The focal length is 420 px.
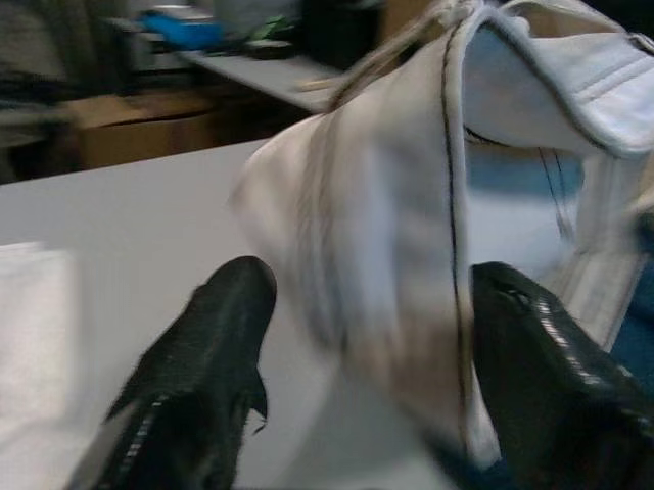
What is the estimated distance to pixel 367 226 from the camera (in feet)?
0.300

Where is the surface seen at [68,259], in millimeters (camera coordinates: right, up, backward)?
(-258, -12, -413)

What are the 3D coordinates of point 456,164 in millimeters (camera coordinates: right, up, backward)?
(25, 16, -82)

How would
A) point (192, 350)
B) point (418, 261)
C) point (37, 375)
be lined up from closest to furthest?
1. point (192, 350)
2. point (418, 261)
3. point (37, 375)

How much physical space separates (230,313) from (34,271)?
0.418m

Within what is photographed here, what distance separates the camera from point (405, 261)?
0.300 feet

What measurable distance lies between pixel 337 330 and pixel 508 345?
3.9cm

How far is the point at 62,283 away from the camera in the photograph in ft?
1.263

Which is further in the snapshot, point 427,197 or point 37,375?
point 37,375

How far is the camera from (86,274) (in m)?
0.398

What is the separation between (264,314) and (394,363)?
0.033m

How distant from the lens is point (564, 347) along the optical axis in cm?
6.5

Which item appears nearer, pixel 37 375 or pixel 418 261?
pixel 418 261

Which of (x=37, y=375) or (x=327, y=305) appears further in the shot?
(x=37, y=375)

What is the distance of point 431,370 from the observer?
0.092 metres

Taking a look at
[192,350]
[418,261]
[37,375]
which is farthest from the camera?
[37,375]

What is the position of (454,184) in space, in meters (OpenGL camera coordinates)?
(0.025, 0.013, -0.083)

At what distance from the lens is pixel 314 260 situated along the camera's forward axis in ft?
0.326

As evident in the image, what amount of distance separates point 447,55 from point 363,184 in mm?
30

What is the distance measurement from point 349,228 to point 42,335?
13.40 inches

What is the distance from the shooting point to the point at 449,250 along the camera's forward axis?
0.287ft

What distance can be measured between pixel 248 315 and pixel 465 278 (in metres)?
0.045

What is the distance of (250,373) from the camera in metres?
0.077
